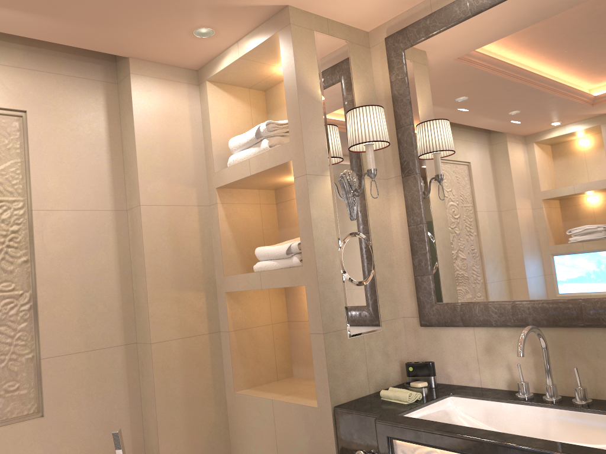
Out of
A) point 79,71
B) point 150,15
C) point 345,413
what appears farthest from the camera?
point 79,71

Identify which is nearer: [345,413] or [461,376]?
[345,413]

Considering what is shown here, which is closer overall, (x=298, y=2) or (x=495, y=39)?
(x=495, y=39)

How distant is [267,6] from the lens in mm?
2181

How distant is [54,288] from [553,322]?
6.62 ft

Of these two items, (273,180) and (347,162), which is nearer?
(347,162)

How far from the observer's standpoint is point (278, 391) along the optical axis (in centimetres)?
248

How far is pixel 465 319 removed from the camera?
210 cm

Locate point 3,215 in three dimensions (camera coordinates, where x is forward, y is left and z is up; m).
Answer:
(2.23, 1.27, 0.05)

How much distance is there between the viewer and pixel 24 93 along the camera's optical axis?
91.5 inches

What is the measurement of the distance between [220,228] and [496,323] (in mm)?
1357

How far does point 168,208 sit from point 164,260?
0.26m

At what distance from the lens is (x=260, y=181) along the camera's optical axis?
2578mm

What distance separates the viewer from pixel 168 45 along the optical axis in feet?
8.01

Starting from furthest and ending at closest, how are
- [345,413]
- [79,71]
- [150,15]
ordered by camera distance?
1. [79,71]
2. [150,15]
3. [345,413]

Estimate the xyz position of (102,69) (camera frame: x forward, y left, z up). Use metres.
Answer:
(2.57, 0.99, 0.77)

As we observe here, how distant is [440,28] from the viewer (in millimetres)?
2177

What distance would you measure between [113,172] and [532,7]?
194cm

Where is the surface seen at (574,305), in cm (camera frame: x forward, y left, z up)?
(179, -93, -27)

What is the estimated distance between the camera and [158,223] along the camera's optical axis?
250 cm

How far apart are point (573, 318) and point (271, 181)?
1.46 metres

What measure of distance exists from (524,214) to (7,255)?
6.86 ft

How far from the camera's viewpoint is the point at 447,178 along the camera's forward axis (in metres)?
2.18
